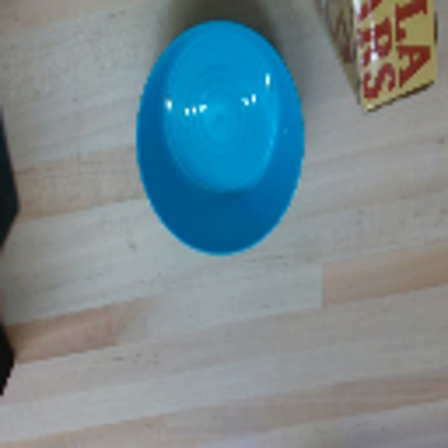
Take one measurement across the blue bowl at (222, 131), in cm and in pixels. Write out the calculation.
Real size ≈ 12.1 cm
Opposite edges: (138, 138), (302, 138)
Size in pixels = 302 - 138 = 164 px
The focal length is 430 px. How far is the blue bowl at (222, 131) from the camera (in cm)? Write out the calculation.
Distance from the camera = focal length * real size / size in pixels = 430 * 12.1 / 164 = 31.7 cm
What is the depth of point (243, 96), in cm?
33.3
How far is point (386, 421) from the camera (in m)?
0.435
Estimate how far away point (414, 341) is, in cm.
40.1
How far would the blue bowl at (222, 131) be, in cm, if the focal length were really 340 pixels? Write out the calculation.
Distance from the camera = focal length * real size / size in pixels = 340 * 12.1 / 164 = 25.1 cm
